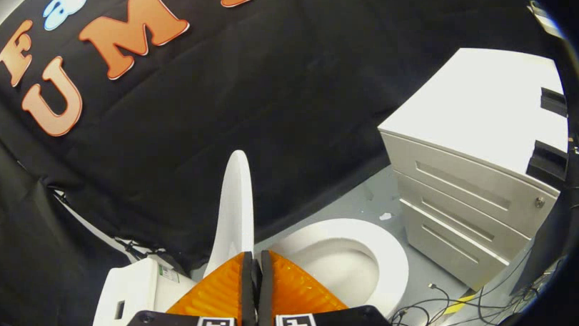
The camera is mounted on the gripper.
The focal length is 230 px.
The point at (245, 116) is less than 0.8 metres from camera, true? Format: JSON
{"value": false}
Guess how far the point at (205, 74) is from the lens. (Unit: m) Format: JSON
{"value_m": 0.868}
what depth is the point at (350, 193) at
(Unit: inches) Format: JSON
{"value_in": 58.6}
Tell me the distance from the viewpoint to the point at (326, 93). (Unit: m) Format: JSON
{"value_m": 1.101}
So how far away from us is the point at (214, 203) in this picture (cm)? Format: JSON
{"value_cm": 120.4}
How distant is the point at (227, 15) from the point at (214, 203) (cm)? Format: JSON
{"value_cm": 107.4}
